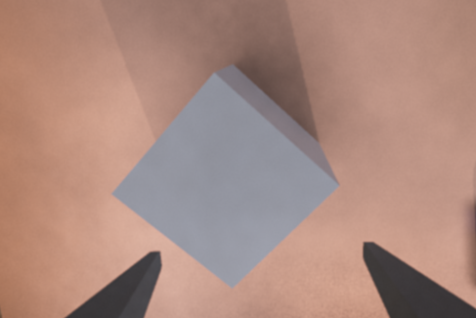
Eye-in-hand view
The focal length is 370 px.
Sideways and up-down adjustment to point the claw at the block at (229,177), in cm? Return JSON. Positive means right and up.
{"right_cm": -1.1, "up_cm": 1.9}
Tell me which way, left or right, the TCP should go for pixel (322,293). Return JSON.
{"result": "right"}
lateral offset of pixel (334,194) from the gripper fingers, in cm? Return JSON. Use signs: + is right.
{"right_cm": 3.9}
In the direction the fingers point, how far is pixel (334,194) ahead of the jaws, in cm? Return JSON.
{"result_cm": 7.4}
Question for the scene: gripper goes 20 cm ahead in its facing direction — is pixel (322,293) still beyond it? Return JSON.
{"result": false}
